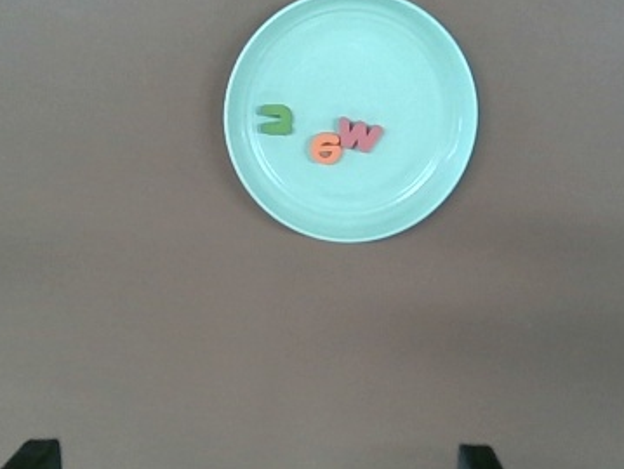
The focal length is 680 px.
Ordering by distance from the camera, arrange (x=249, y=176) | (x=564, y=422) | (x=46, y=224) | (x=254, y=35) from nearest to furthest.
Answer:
(x=254, y=35) < (x=249, y=176) < (x=46, y=224) < (x=564, y=422)

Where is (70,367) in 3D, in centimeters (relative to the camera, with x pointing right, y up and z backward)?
(-22.2, -12.2, -61.9)

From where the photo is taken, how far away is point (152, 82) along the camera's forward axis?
54.5 centimetres

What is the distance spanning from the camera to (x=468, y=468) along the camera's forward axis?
0.454 ft

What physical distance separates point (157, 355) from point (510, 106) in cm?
37.6

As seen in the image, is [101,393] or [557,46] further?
[101,393]

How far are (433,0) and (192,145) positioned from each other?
227 millimetres

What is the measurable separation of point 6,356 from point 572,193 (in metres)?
0.524

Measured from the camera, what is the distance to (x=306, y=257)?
1.919 feet

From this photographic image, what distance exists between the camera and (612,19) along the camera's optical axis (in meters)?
0.525

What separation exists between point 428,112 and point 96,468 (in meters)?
0.455

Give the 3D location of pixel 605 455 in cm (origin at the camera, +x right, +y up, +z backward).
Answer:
(27.6, -20.8, -63.4)

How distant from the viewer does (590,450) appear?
0.633 meters

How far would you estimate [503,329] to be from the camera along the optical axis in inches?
23.61

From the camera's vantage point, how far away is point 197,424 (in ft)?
2.078

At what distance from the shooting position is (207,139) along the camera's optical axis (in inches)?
21.93

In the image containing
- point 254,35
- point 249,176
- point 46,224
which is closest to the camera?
point 254,35

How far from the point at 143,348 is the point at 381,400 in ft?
0.729

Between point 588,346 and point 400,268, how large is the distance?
0.608ft

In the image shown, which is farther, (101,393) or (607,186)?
(101,393)

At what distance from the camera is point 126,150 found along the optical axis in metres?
0.561

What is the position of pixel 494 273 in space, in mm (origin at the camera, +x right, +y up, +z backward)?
(158, -34, -586)

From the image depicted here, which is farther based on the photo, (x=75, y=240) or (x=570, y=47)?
(x=75, y=240)
